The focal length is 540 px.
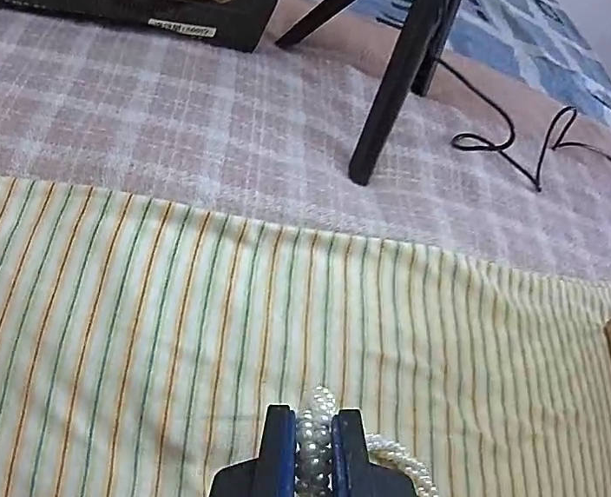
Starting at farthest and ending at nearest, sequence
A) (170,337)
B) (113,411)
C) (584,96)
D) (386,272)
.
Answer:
(584,96) → (386,272) → (170,337) → (113,411)

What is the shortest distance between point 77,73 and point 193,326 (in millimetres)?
174

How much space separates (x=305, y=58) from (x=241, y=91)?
0.08 meters

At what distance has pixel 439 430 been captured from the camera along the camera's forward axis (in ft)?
0.77

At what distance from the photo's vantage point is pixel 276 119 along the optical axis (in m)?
0.32

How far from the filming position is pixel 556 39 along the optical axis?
75.6 centimetres

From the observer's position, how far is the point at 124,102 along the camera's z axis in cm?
28.4

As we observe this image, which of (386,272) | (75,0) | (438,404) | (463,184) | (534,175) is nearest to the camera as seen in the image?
(438,404)

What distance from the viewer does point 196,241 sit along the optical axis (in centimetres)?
24.7

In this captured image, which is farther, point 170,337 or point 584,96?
point 584,96

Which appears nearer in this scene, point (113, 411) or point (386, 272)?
point (113, 411)

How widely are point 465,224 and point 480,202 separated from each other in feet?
0.12

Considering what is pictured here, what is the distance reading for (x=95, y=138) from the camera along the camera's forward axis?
0.851ft

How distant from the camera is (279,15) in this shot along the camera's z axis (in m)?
0.40

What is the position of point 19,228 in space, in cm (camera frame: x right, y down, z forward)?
(-12.7, -1.1, 21.4)

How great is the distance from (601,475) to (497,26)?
0.60 meters

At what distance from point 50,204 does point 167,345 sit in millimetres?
87

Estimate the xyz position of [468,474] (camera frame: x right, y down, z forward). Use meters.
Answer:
(0.076, 0.104, 0.225)

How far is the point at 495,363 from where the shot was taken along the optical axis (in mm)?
269

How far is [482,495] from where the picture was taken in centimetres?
22.2

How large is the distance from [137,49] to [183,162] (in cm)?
10.4

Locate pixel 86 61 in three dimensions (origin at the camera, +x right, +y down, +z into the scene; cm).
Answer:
(-13.2, -11.5, 29.2)
